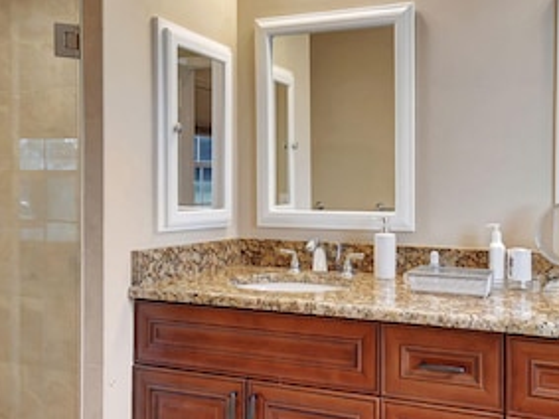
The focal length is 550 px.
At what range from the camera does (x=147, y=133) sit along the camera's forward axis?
1843 millimetres

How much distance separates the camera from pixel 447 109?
1.88 meters

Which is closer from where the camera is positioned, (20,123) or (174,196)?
(174,196)

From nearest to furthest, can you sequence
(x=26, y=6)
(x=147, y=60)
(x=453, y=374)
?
(x=453, y=374), (x=147, y=60), (x=26, y=6)

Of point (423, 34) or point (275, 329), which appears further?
point (423, 34)

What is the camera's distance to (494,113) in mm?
1800

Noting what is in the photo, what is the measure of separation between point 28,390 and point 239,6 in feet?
5.83

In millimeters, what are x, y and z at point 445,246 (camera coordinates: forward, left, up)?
(1884, -592, -130)

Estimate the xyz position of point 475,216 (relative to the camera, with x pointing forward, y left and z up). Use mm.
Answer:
(1835, -683, -25)

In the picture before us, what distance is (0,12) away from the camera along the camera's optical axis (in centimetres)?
242

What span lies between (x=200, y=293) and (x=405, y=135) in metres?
0.89

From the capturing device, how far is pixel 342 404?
4.79 ft

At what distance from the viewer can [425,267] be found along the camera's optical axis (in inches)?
69.5

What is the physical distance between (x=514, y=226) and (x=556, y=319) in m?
0.60

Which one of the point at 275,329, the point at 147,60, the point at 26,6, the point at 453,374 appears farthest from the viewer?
the point at 26,6

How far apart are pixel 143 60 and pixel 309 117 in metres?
0.64

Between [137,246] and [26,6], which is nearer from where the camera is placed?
[137,246]

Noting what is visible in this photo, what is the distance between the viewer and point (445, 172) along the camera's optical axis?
1891mm

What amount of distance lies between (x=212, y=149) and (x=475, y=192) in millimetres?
980

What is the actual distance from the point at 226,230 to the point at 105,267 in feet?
2.02

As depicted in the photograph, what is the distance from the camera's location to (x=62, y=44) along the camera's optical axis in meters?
2.01

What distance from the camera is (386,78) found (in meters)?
2.00

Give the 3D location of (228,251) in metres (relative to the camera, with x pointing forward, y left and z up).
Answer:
(2.20, 0.18, -0.17)
